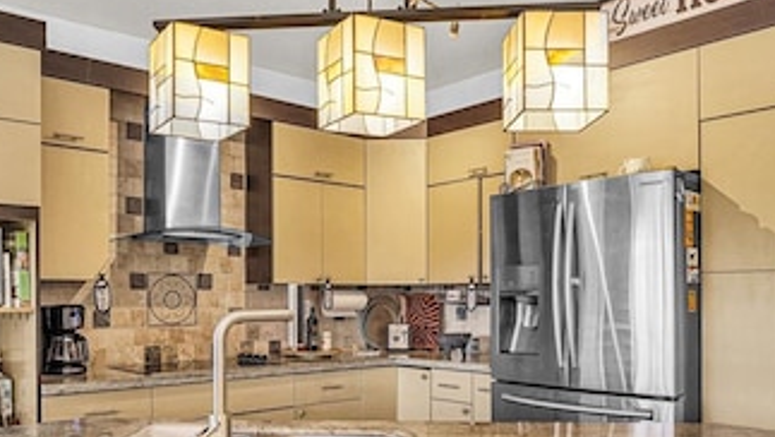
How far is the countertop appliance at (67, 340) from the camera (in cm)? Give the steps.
Endpoints: (63, 303), (65, 376)
Physical span ≈ 34.9 cm
Apparent span = sqrt((65 - 63)^2 + (376 - 303)^2) = 73 px
Focal length ≈ 750 px
Distance from the camera = focal length * physical span / apparent span = 750 * 34.9 / 73 = 358.6 cm
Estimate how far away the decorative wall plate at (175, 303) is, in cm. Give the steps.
Endpoints: (172, 273), (172, 326)
Physical span ≈ 29.1 cm
Apparent span = 326 - 273 = 53 px
Distance from the camera = focal length * physical span / apparent span = 750 * 29.1 / 53 = 411.8 cm
